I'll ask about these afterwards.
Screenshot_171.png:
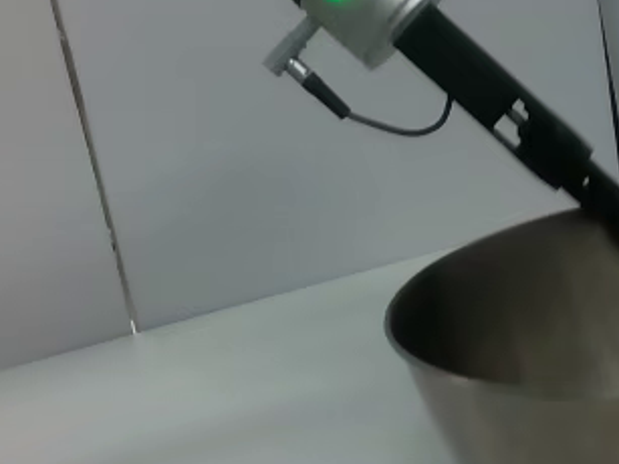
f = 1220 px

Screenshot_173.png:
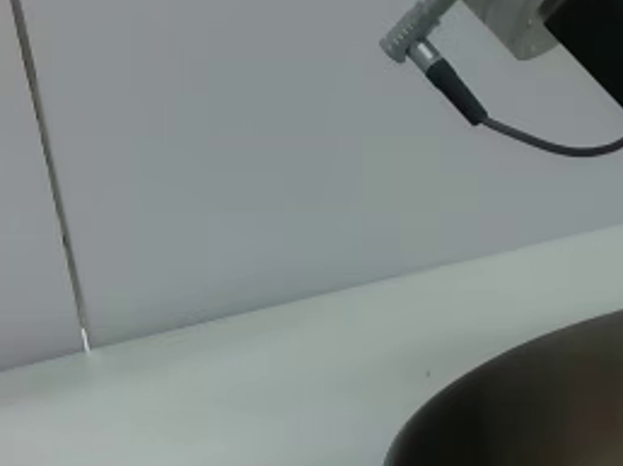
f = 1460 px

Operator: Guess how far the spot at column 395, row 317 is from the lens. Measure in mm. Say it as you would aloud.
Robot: Eight hundred sixty-seven millimetres
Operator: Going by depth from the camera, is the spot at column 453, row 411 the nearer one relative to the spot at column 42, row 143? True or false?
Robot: True
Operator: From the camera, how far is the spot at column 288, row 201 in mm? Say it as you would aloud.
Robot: Nine hundred eleven millimetres
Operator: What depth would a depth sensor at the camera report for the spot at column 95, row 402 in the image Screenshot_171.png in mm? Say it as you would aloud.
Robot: Seven hundred sixty-eight millimetres
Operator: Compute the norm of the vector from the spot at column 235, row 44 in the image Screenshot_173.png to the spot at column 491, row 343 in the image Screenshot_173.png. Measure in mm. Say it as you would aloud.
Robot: Two hundred forty-three millimetres
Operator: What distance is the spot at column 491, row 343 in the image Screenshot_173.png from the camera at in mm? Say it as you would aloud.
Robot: Seven hundred eighty-four millimetres
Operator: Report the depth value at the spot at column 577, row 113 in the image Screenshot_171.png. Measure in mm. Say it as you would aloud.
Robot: Nine hundred fifty millimetres
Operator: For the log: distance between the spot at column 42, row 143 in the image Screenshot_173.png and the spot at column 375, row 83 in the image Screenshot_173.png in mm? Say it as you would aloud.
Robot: Two hundred five millimetres
